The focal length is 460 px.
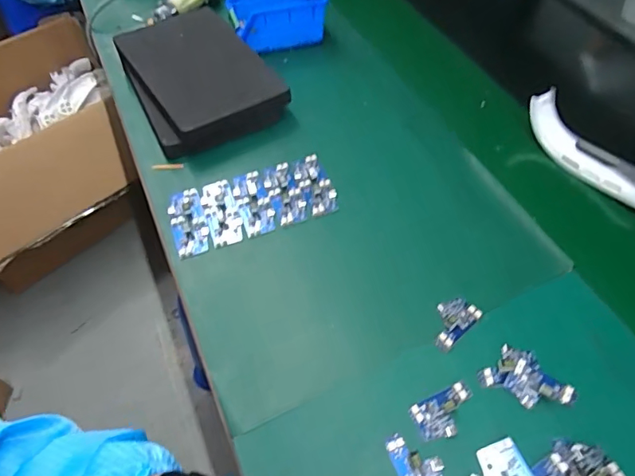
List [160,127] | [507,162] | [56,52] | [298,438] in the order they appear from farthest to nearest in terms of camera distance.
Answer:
[56,52] → [507,162] → [160,127] → [298,438]

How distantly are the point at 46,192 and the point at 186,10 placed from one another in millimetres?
615

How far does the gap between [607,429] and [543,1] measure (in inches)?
79.60

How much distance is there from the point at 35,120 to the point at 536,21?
1.97m

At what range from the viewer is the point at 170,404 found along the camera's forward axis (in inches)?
46.71

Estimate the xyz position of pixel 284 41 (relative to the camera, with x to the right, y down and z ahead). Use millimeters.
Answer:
(-48, -300, 713)

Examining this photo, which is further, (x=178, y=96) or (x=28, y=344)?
(x=28, y=344)

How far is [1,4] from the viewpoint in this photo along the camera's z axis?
1467 mm

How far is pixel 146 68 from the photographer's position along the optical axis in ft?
2.06

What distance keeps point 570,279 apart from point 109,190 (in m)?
1.07

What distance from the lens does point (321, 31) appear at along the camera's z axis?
71.8 centimetres

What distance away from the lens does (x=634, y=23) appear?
1647 millimetres

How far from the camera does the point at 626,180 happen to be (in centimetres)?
54.1

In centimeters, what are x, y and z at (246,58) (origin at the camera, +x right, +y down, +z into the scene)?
(-9.5, -24.5, 64.2)

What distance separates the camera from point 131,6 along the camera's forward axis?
795 mm

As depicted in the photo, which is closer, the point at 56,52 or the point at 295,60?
the point at 295,60

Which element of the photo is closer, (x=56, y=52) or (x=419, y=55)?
(x=419, y=55)

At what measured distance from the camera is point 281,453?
1.272 feet

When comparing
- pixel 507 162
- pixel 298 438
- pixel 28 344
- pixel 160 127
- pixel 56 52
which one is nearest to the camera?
pixel 298 438

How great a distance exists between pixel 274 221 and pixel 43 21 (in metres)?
1.43

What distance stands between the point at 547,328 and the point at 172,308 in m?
1.07

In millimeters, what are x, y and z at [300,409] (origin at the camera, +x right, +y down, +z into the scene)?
(-14, 152, 403)

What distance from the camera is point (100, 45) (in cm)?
77.0
